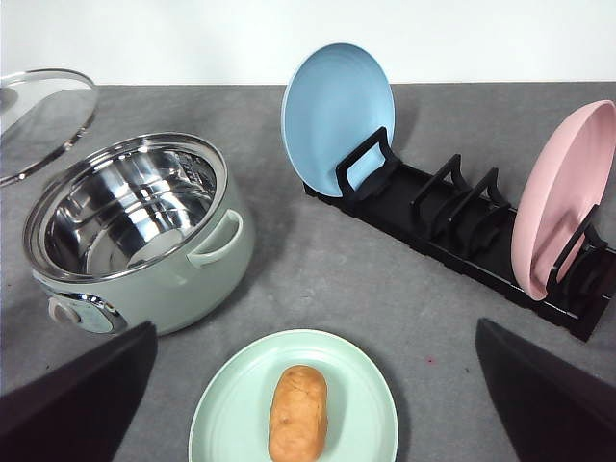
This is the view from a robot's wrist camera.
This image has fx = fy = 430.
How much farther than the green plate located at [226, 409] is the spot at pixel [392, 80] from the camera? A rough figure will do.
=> It's 37cm deeper.
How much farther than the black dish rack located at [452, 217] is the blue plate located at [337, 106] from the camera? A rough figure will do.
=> It's 12cm deeper.
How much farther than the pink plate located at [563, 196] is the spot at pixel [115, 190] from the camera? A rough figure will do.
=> It's 9cm deeper.
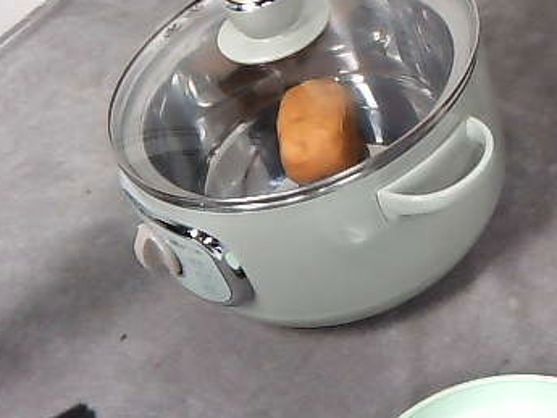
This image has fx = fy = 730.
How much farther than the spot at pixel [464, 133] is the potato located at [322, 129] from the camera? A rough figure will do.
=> It's 8cm deeper.
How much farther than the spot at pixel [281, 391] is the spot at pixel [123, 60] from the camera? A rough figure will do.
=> It's 34cm deeper.
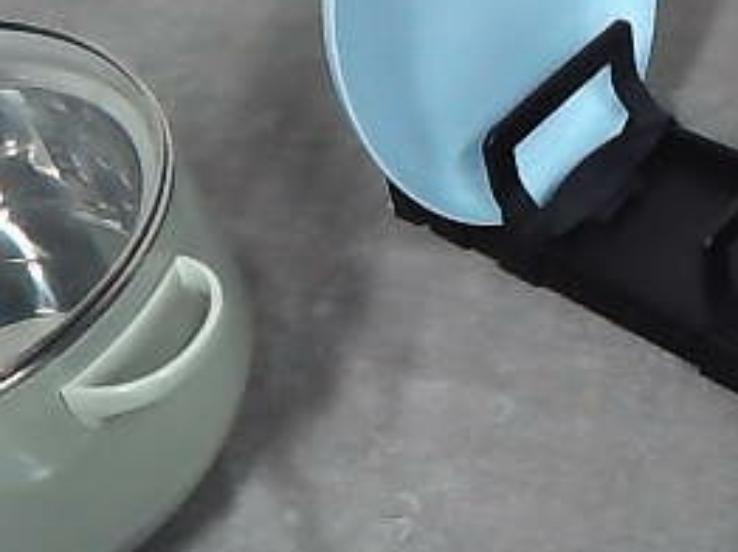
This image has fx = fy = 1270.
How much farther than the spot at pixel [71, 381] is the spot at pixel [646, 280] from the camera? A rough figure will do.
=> It's 13cm deeper.
